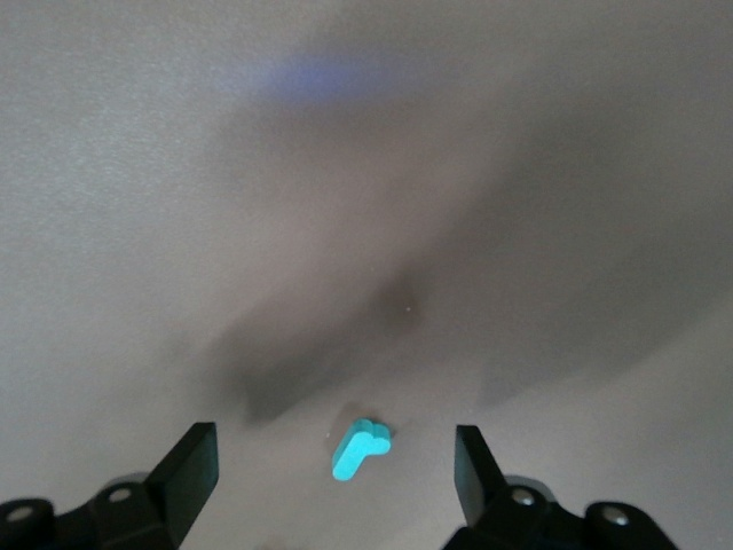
> By what amount is pixel x=552, y=330 deeper than pixel x=107, y=49?
0.044 m.
> By what amount is pixel x=465, y=418 deeper than pixel x=10, y=299?
0.032 m.
> By what amount is pixel x=46, y=292 deeper than pixel x=30, y=63?
0.022 m.
> Is pixel x=497, y=152 less than 0.3 m away from where the picture was taken?
Yes.
> In the actual world, pixel x=497, y=152 is how far from pixel x=107, y=49?
0.121 m.
